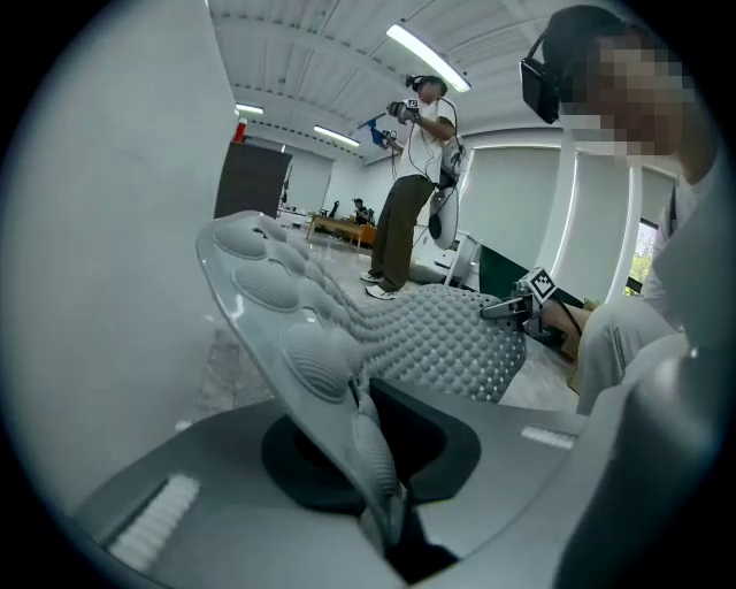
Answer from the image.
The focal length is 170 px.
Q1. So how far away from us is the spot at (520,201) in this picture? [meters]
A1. 1.952 meters.

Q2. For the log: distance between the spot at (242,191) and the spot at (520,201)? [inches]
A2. 132.4 inches.

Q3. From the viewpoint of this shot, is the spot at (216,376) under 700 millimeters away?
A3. Yes.

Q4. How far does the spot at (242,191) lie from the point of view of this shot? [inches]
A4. 34.5 inches.

